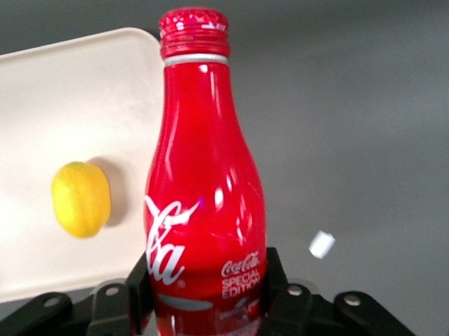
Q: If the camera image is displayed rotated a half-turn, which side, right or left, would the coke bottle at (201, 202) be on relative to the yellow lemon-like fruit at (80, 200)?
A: Left.
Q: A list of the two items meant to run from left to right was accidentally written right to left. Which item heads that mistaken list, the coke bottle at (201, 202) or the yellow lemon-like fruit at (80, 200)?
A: The coke bottle.
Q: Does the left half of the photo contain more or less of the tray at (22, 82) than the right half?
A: More.
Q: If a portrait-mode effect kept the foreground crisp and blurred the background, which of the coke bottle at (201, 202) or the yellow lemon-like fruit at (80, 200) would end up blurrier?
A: The yellow lemon-like fruit.
